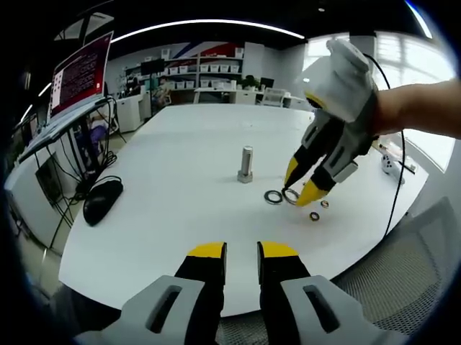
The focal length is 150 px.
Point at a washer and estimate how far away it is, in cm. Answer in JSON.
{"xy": [268, 193], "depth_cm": 27.5}
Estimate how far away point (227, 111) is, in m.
0.841
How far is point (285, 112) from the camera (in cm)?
99.2
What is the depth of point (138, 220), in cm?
19.7
